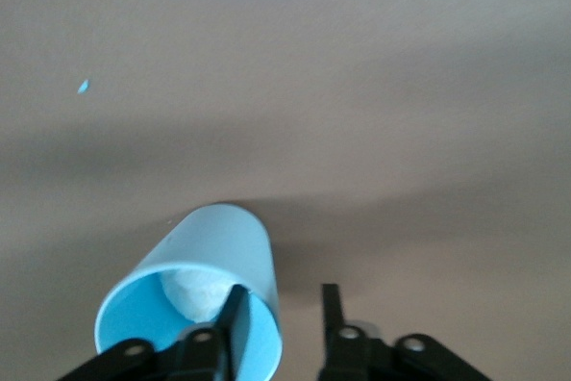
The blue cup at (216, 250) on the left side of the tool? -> Yes.
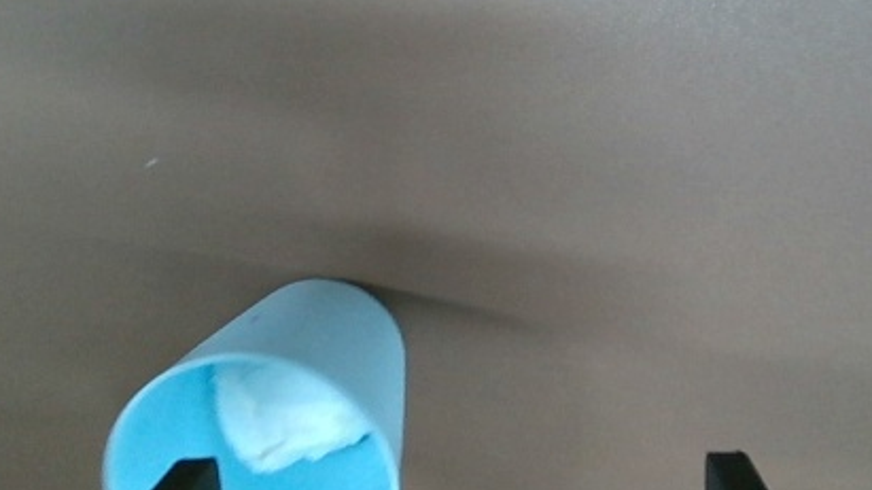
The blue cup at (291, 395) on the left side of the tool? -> Yes.
